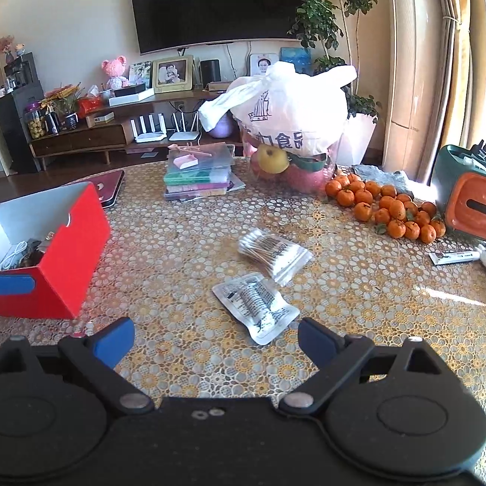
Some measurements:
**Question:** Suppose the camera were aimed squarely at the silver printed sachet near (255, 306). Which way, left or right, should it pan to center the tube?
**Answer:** right

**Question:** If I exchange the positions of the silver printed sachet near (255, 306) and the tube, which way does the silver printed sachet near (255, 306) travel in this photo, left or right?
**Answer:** right

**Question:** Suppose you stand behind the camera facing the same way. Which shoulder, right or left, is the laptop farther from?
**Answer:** right

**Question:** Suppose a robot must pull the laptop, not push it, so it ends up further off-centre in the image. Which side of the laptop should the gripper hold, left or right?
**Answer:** left

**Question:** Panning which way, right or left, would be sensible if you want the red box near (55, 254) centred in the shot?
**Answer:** left

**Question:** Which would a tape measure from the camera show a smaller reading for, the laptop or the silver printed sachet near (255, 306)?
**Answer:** the silver printed sachet

